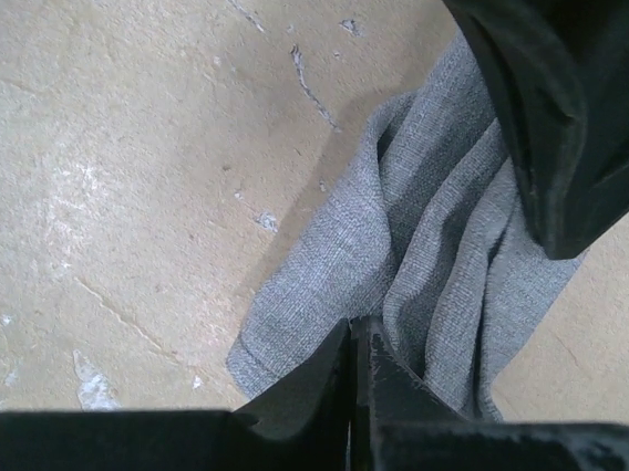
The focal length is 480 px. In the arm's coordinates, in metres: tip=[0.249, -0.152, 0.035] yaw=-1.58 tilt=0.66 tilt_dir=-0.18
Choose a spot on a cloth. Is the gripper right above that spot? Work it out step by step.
Cloth: pixel (414, 252)
Going straight down, the gripper lands at: (354, 300)
Gap right in the picture ≈ 0.017 m
Gap up in the picture ≈ 0.023 m
Picture right, in the arm's axes = (cos(yaw), sin(yaw)) = (cos(-1.58), sin(-1.58)) = (-0.009, -1.000)
Picture up, in the arm's axes = (-sin(yaw), cos(yaw)) = (1.000, -0.009)
Move = gap right × picture right + gap up × picture up = 0.017 × (-0.009, -1.000) + 0.023 × (1.000, -0.009) = (0.023, -0.017) m
Goal = tip + move = (0.249, -0.152) + (0.023, -0.017) = (0.272, -0.169) m
Distance to move = √(0.023² + (-0.017)²) = 0.029 m
Lined up (within 0.02 m)? 0.029 ≥ 0.02, so no
